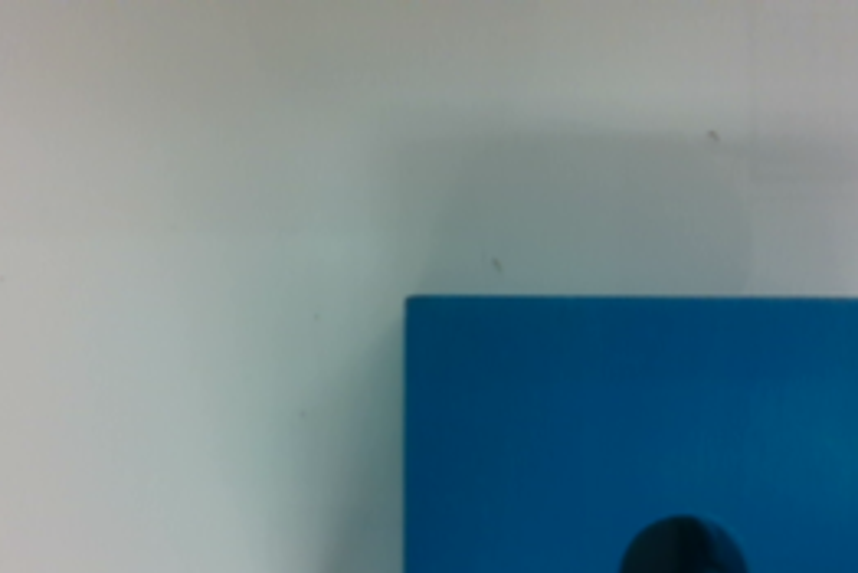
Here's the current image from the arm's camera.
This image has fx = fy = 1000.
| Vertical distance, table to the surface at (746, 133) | 0 cm |
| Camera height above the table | 15 cm |
